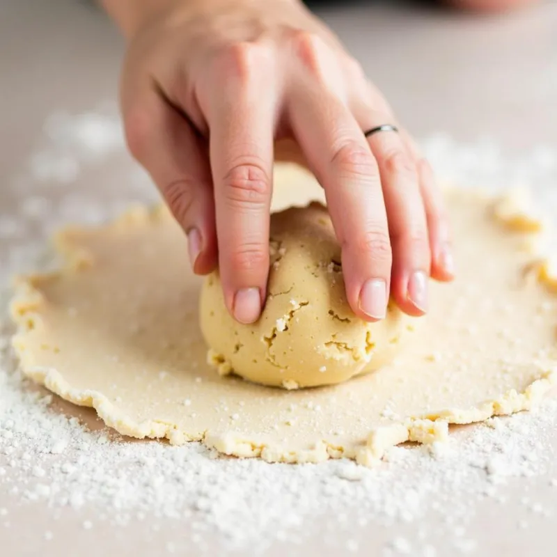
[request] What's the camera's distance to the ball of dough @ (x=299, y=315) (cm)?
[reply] 46.7
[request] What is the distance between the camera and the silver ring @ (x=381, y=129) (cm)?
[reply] 48.8
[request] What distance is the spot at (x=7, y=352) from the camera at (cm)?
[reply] 51.6
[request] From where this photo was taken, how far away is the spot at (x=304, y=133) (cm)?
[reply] 47.5
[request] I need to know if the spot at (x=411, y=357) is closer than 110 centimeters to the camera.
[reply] Yep
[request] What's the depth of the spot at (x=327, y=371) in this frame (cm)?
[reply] 46.9
